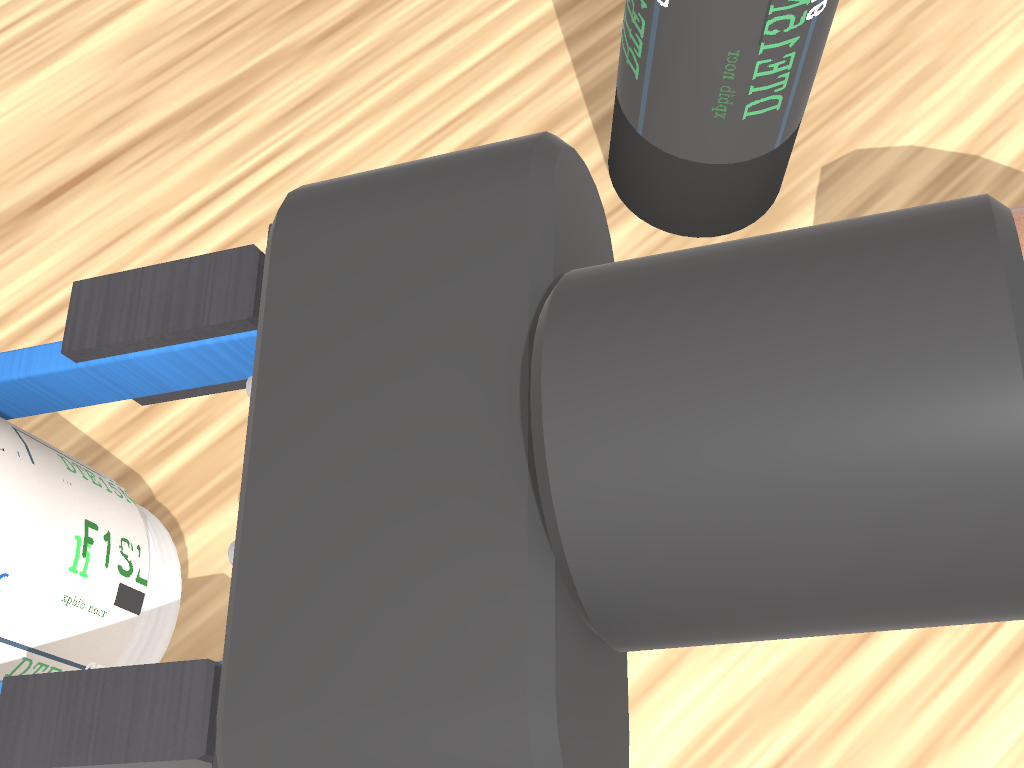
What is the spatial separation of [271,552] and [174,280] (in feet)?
0.25

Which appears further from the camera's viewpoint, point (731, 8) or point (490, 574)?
point (731, 8)

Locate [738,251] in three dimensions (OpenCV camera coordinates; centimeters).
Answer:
(3.8, -2.2, 21.8)

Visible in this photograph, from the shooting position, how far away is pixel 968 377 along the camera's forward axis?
18.8 centimetres

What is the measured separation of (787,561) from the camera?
0.20 meters

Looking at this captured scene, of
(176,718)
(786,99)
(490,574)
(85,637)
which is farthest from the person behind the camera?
(786,99)

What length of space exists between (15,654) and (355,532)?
0.346 ft

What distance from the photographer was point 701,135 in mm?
386

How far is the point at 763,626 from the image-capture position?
0.21 m

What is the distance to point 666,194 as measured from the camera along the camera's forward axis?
41.6cm

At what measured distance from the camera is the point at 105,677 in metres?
0.24

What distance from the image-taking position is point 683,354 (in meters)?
0.20

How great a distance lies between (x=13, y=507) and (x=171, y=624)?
0.214ft

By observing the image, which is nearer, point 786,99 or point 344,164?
point 786,99

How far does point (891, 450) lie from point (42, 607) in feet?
0.62

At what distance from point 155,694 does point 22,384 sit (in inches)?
3.65

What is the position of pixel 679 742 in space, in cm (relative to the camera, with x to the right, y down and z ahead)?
(4.6, 9.8, 35.5)

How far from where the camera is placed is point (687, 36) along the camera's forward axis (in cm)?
35.4

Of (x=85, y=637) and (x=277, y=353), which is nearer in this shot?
(x=277, y=353)

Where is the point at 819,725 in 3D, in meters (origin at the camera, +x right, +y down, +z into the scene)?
(0.085, 0.094, 0.358)

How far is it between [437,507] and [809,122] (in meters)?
0.28

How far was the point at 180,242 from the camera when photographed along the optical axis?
0.43m

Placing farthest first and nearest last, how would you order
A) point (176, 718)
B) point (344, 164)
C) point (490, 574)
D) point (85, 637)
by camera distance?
point (344, 164)
point (85, 637)
point (176, 718)
point (490, 574)
